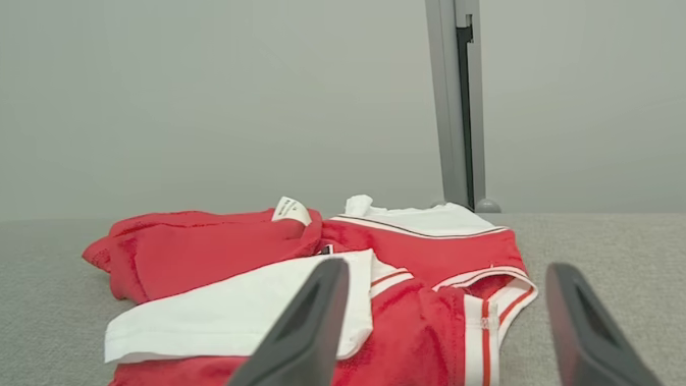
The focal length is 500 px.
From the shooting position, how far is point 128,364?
263 millimetres

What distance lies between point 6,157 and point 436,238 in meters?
0.912

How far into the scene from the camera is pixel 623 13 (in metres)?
0.556

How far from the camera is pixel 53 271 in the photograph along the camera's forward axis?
0.450m

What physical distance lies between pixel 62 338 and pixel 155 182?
588 millimetres

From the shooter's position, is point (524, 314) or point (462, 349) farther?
point (524, 314)

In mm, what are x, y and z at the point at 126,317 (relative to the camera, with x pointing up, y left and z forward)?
(-64, 108, 275)

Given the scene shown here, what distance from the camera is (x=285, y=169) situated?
0.809 metres

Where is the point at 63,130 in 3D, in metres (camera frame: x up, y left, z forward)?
(0.097, 0.447, 0.932)

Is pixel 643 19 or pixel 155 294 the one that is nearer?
pixel 155 294

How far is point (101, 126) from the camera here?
0.899m

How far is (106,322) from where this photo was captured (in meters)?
0.353

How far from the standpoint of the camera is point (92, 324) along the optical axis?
35.5 cm

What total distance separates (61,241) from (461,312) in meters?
0.433

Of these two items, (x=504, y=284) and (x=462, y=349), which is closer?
(x=462, y=349)

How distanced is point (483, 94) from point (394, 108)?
0.406ft

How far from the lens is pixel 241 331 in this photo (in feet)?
0.839

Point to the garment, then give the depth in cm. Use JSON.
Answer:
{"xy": [191, 243], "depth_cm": 38.4}
